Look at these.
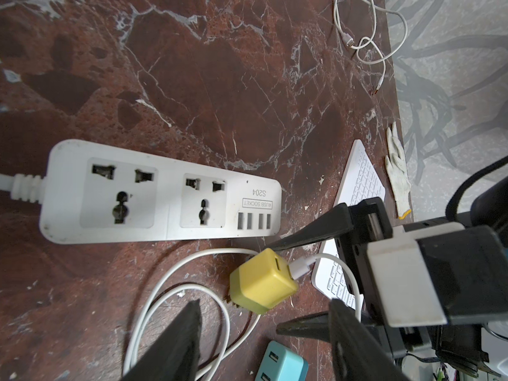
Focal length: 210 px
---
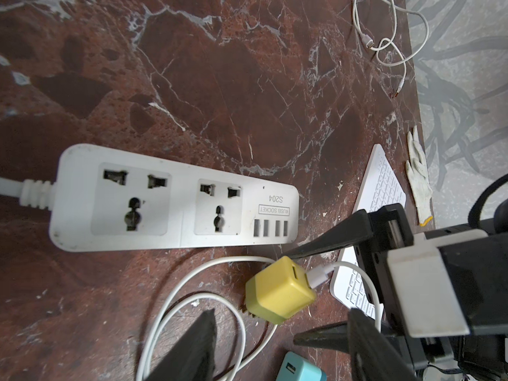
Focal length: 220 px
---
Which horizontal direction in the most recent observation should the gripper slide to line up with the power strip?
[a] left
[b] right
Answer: [a]
